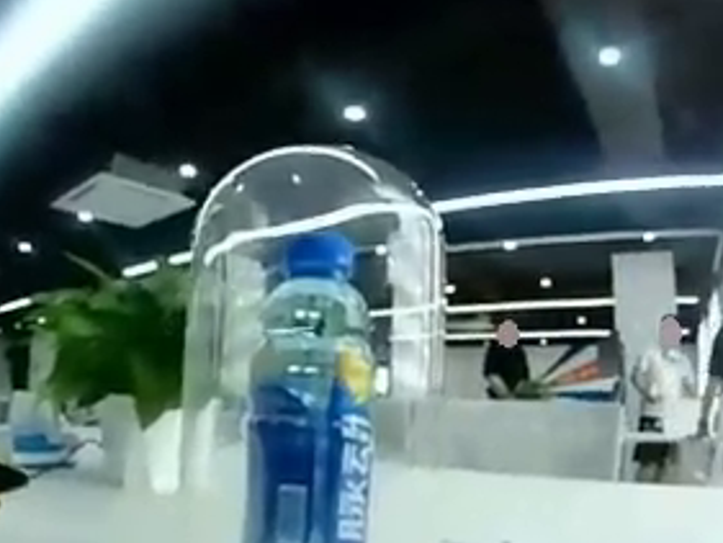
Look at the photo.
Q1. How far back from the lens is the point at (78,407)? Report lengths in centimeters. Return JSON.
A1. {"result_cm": 62}

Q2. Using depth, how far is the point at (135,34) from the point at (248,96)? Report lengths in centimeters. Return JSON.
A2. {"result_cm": 82}

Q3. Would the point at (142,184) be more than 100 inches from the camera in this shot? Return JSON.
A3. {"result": true}

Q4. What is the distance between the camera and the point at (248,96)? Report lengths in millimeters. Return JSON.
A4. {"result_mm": 3209}

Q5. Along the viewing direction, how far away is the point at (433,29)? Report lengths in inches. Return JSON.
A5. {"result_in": 107}

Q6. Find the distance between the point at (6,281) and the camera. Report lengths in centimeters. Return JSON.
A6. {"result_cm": 464}

